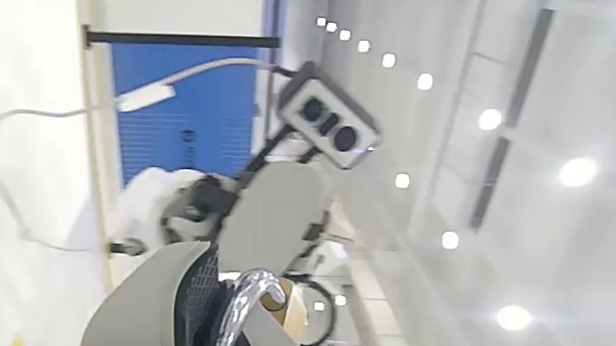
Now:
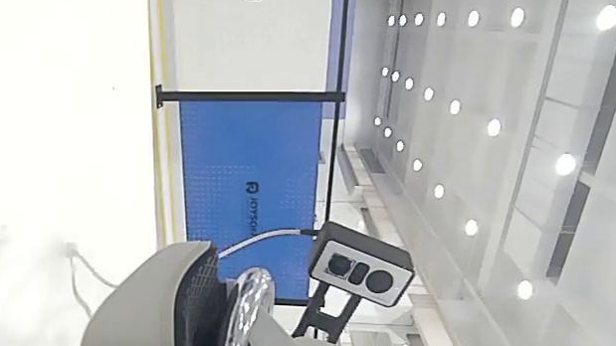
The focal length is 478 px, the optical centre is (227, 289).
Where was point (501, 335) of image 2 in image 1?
[427, 283]
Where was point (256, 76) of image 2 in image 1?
[191, 18]
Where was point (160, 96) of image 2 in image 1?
[89, 37]
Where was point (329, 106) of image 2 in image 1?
[265, 53]
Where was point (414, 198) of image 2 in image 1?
hidden
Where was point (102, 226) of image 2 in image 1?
[35, 148]
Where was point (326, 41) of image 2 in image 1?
out of view
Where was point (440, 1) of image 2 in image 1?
out of view
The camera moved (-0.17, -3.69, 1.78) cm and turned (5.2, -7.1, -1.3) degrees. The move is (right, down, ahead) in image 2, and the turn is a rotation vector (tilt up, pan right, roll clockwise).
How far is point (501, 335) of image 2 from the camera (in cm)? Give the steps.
Same point in image 1: (427, 283)
Lens distortion: small
Corrected for the turn = (427, 283) rotated by (-5.2, 7.1, 1.3) degrees = (501, 333)
Parallax in y = 333 - 335 = -2 px, too small to triangulate
Estimated depth ~ 543.9 cm
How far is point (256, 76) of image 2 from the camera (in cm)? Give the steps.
Same point in image 1: (191, 18)
Lens distortion: small
Corrected for the turn = (191, 18) rotated by (-5.2, 7.1, 1.3) degrees = (256, 73)
Parallax in y = 73 - 76 = -3 px, too small to triangulate
Estimated depth ~ 285.4 cm
